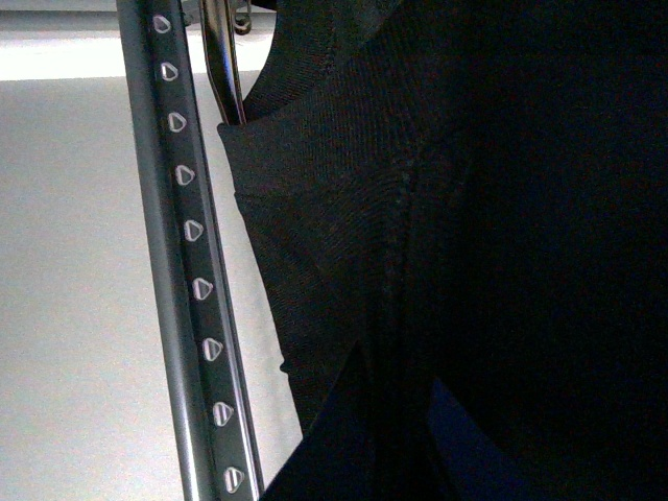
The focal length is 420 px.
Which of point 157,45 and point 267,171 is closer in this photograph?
point 267,171

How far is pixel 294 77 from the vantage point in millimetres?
135

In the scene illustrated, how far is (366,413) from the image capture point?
6.7cm

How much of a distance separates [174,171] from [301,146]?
0.30 m

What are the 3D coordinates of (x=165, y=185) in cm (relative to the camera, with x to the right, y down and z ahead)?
(-14.3, -6.1, 35.4)

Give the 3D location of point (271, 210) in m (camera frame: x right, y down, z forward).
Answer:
(-0.019, -0.014, 0.126)

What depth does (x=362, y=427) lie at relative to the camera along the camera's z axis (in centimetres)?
6.5

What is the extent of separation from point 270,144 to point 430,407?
0.08 meters

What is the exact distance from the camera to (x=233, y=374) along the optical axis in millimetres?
331

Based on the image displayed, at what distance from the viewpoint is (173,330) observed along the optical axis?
1.057 ft

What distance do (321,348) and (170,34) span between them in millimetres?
402

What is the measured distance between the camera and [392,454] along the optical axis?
0.07 meters

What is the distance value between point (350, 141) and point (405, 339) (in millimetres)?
41

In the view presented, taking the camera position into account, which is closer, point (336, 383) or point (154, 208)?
point (336, 383)

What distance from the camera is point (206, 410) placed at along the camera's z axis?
31.8 centimetres

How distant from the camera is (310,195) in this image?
0.10 metres

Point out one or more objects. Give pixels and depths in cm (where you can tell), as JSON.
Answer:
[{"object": "black fabric", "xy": [344, 208]}, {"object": "rail", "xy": [182, 261], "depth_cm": 34.8}]

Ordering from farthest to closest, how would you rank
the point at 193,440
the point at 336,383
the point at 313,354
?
the point at 193,440
the point at 313,354
the point at 336,383
